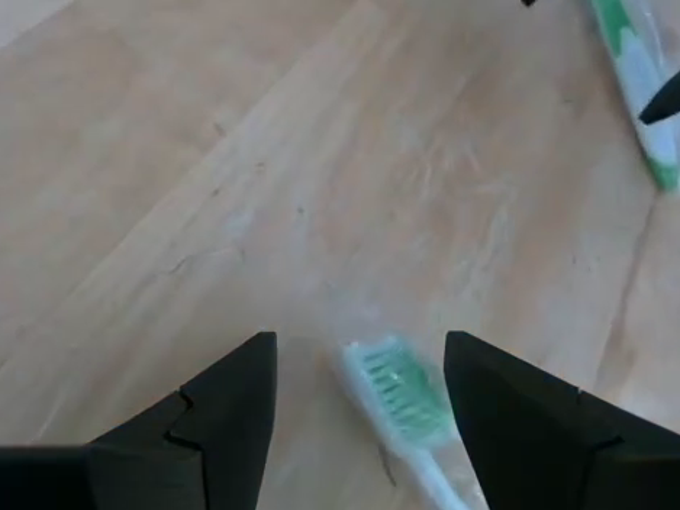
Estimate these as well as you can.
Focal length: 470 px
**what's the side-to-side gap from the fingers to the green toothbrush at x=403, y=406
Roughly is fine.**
Right 1 cm

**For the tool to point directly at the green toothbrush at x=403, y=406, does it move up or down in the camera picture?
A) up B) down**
B)

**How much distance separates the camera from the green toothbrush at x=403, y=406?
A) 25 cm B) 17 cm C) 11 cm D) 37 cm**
C)

